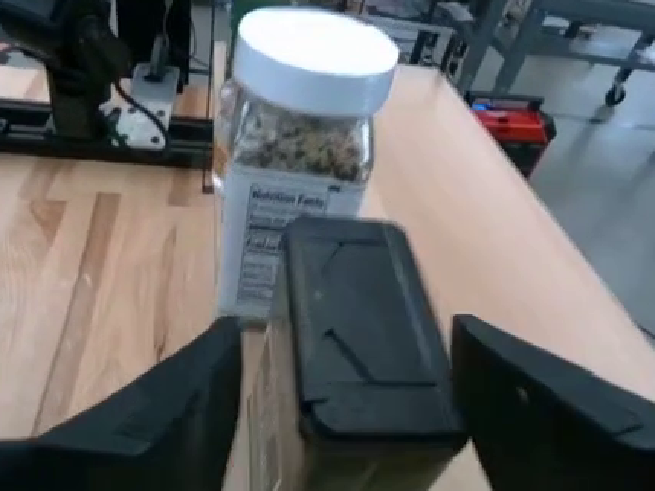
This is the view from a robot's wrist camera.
### Is the white-lidded jar at x=293, y=147 more remote from the camera than the point at x=422, y=43?
nope

### Seen from the camera, which is farther off, the point at x=625, y=92 or the black tin at x=362, y=337?
the point at x=625, y=92

### The point at x=217, y=420 and the point at x=281, y=317: which is further from the camera?
the point at x=281, y=317

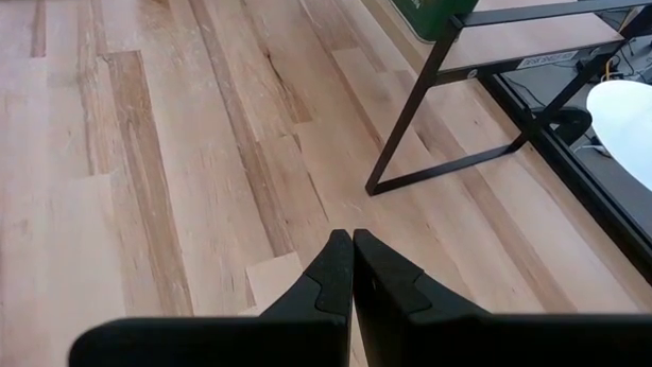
### Is the point at x=572, y=89 more remote from the camera than the point at x=215, y=289?
yep

### Seen from the camera, which is farther off, the shelf at x=411, y=105 or the point at x=621, y=193?
the point at x=621, y=193

### The point at x=323, y=87 and the point at x=357, y=19: which is further from the camera?
the point at x=357, y=19

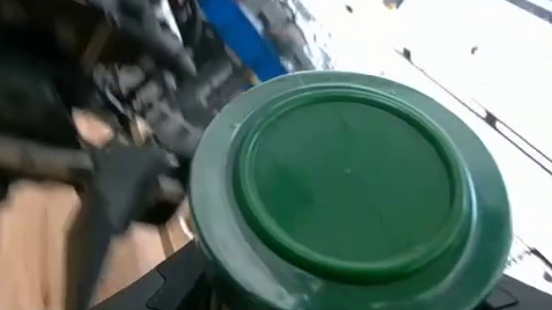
### Is the green-lidded jar at x=352, y=200 more remote from the camera than the point at x=367, y=21?
nope

### Seen from the camera, which is farther off, the point at x=499, y=32 or the point at x=163, y=288?
the point at x=499, y=32

### The point at x=228, y=174 and the point at x=472, y=5: which is further from the camera?
the point at x=472, y=5

